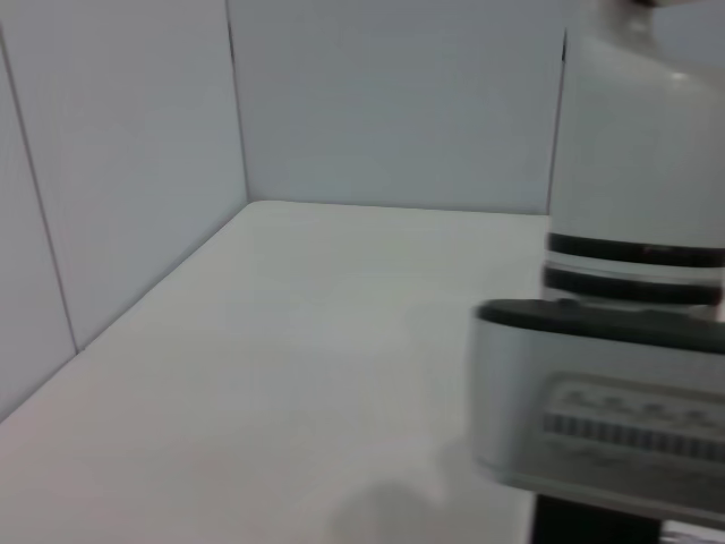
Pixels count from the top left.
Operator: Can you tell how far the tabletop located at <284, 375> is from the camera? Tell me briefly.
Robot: 57 cm or so.
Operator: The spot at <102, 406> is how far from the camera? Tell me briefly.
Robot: Depth: 54 cm.
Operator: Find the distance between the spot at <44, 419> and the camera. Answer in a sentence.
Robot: The camera is 52 cm from the spot at <44, 419>.
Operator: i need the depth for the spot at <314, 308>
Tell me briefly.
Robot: Around 67 cm.
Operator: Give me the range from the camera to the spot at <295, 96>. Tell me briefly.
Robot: Approximately 86 cm.
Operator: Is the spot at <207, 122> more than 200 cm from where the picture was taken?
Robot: No
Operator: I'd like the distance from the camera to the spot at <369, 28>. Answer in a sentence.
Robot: It's roughly 81 cm from the lens.
